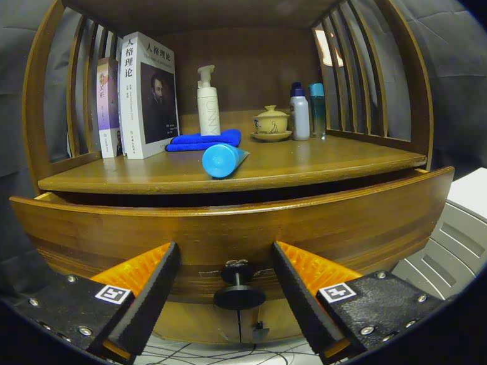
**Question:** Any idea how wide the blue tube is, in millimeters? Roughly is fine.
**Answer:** 33

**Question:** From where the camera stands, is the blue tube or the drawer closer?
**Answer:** drawer

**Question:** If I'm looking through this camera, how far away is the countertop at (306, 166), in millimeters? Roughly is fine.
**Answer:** 208

